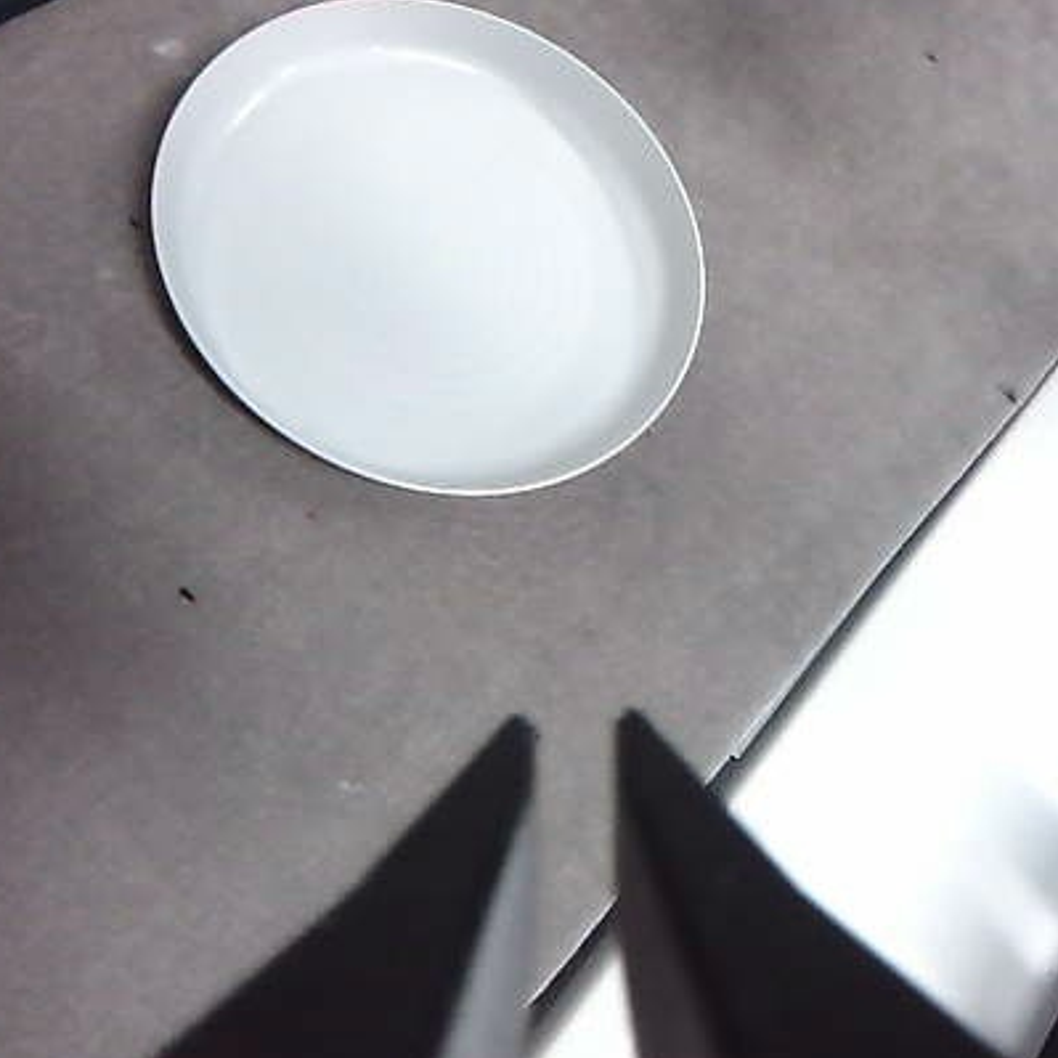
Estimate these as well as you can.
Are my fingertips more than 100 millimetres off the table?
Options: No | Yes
Yes
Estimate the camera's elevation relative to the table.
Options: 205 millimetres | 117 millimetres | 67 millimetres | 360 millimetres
360 millimetres
